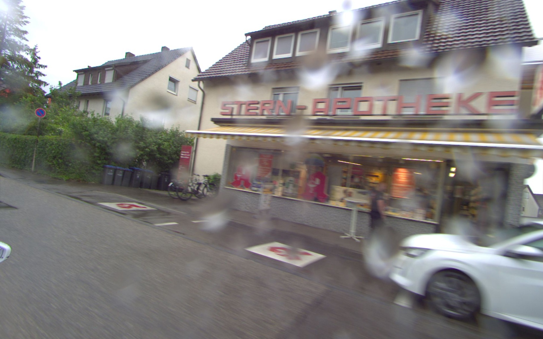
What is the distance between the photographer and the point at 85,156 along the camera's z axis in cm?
1322

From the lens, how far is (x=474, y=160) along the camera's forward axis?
23.5 ft

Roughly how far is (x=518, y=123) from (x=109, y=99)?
22596 millimetres

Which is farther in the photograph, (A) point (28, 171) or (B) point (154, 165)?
(B) point (154, 165)

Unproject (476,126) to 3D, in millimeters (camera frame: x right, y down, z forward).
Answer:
(4832, -1154, 6611)

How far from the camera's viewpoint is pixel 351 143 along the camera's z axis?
6.62 meters

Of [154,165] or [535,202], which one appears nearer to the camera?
[154,165]

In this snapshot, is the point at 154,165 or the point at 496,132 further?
the point at 154,165

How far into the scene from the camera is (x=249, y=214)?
32.5 ft

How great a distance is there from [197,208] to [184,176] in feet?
12.5

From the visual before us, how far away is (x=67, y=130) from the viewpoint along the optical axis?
1531 centimetres

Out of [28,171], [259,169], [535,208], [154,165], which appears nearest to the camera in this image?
[259,169]

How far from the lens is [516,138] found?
6.06m

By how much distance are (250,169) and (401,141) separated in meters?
5.70

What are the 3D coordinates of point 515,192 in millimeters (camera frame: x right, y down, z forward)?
(5833, 356, 6706)

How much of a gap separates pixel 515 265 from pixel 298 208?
654cm

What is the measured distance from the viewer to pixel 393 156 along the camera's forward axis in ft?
26.5

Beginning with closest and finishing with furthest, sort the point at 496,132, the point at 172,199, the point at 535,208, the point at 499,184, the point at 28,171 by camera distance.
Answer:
1. the point at 496,132
2. the point at 499,184
3. the point at 172,199
4. the point at 28,171
5. the point at 535,208

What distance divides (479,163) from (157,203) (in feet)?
32.9

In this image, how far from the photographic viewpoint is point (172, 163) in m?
18.3

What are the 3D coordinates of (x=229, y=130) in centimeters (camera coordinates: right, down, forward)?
(-155, -162, 996)

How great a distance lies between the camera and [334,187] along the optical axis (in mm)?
9139

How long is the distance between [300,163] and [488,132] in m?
5.50
